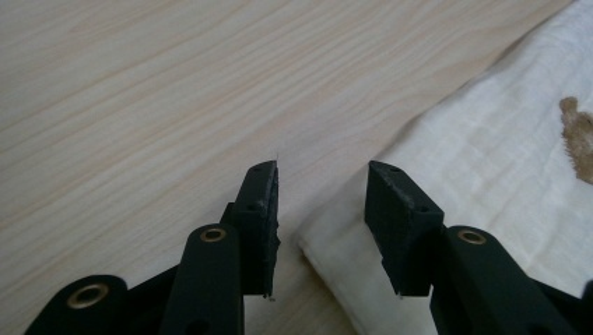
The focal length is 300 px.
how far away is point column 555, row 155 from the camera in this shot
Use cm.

The camera is 13.0 cm from point column 555, row 155.

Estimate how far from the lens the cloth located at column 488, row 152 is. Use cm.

Somewhere near 13.2 cm.

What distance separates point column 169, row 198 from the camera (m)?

Point column 169, row 198 sits about 0.128 m away.

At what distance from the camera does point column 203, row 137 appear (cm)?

The depth is 14.2 cm.

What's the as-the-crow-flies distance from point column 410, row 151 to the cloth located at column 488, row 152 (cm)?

They're about 3.4 cm apart.

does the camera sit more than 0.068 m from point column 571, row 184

Yes.

